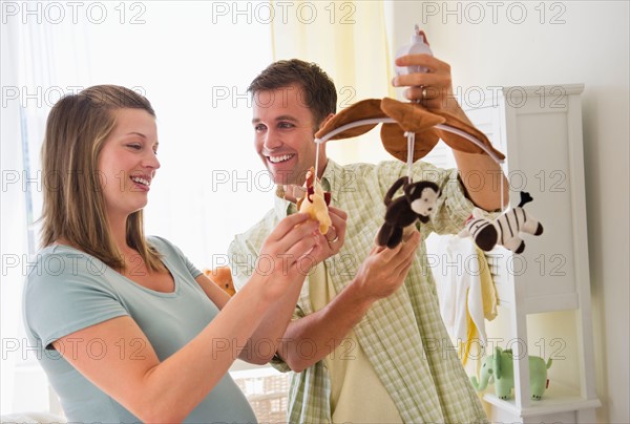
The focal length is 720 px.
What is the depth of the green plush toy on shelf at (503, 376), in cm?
230.9
